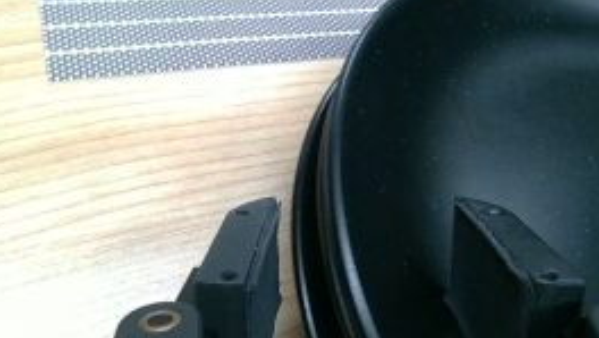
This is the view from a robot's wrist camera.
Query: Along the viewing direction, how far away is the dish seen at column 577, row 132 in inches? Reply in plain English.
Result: About 6.3 in.
